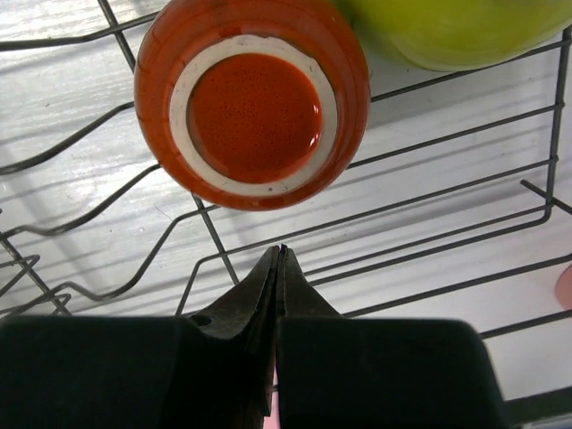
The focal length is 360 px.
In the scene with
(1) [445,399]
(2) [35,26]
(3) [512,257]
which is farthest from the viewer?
(3) [512,257]

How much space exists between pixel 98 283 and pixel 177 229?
0.071 metres

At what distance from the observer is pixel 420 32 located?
123 millimetres

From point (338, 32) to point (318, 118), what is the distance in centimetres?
2.6

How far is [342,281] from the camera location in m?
0.253

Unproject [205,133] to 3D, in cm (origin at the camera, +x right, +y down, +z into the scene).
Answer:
(-2.5, -2.5, 10.9)

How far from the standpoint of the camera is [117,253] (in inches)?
8.94

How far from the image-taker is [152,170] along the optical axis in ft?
0.656

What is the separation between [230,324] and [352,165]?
0.506 feet

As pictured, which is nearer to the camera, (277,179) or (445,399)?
(445,399)

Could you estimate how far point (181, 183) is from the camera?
12.2 centimetres

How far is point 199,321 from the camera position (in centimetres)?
7.5

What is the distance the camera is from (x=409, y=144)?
0.669ft

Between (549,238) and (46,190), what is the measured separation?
0.330m

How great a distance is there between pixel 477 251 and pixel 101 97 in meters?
0.255

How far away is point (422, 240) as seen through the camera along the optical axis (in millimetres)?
239

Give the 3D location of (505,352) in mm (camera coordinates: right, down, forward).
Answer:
(198, 125, 313)

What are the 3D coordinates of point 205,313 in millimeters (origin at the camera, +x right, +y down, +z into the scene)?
(-18, 23, 81)

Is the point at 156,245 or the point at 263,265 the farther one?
the point at 156,245

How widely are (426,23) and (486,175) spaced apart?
0.132 metres

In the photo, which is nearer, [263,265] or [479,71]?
[263,265]

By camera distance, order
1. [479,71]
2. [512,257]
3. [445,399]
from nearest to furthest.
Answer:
[445,399] < [479,71] < [512,257]

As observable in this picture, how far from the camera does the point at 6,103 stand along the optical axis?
0.578 ft
